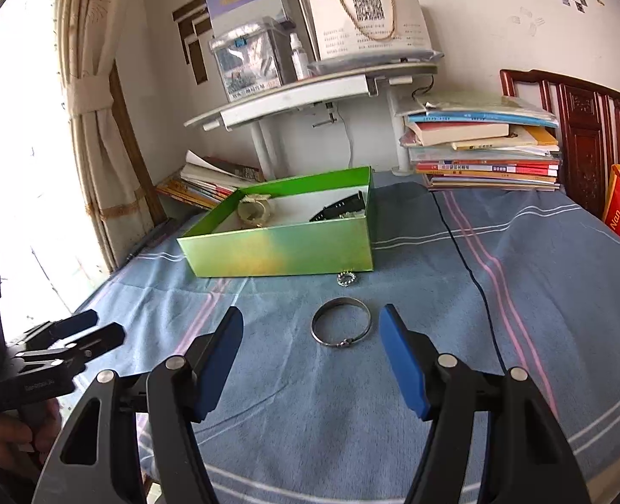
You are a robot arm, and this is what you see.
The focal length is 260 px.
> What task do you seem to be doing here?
It looks like I'm moving small accessories, such as the bangle, into or out of the open box.
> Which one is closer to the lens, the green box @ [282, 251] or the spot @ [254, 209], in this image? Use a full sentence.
When the green box @ [282, 251] and the spot @ [254, 209] are compared by distance to the camera, the closer is the green box.
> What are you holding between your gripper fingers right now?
Nothing; my gripper fingers are open and empty.
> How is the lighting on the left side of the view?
Very bright, washed out
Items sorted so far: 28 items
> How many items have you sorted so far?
28 items
